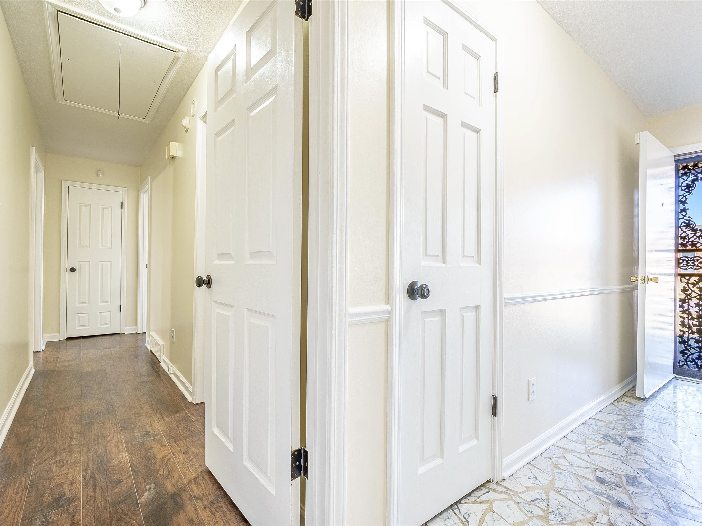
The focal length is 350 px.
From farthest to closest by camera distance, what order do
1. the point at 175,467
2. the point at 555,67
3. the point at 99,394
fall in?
the point at 99,394 > the point at 555,67 > the point at 175,467

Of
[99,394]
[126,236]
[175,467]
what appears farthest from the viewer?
[126,236]

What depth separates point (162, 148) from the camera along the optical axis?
11.6 ft

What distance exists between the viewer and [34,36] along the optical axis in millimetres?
2084

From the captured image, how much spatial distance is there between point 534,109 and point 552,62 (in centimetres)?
43

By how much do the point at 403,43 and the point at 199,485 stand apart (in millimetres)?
1976

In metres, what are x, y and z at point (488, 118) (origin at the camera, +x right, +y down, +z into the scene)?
(0.60, -0.64, 1.57)

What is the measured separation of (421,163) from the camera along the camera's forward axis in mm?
1295

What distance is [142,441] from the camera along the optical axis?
6.32 feet

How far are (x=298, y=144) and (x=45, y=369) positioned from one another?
11.9 feet

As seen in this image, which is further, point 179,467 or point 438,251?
point 179,467

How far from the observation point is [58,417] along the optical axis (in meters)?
2.20

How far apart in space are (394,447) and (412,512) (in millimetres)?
298

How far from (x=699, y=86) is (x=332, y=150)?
349 centimetres

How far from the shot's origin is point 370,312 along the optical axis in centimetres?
113

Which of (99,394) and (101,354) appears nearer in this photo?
(99,394)

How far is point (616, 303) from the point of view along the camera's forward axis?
8.96ft

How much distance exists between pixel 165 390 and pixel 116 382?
0.53 m

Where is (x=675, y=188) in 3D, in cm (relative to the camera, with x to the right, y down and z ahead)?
(299, -69, 335)

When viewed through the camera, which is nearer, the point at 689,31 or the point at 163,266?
the point at 689,31

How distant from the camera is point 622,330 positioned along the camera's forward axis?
2833 millimetres

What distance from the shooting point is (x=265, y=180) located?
4.07 feet

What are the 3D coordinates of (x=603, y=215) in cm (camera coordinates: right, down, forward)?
(179, -34, 255)
